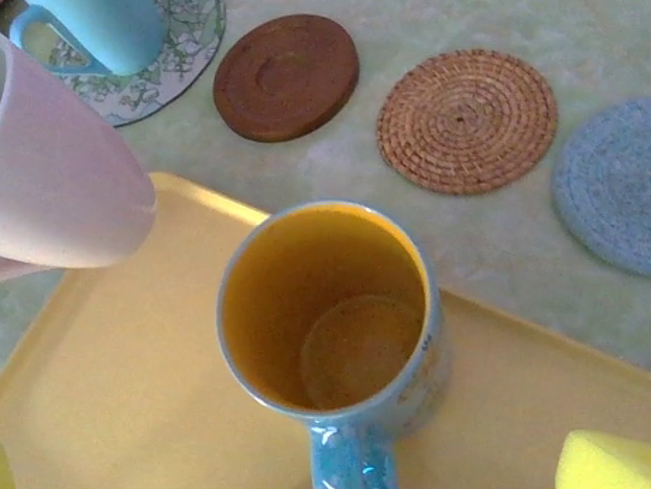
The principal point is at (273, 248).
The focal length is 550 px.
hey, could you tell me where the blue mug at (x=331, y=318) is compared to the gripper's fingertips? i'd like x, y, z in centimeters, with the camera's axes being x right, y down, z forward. (3.1, 0.3, 22.0)
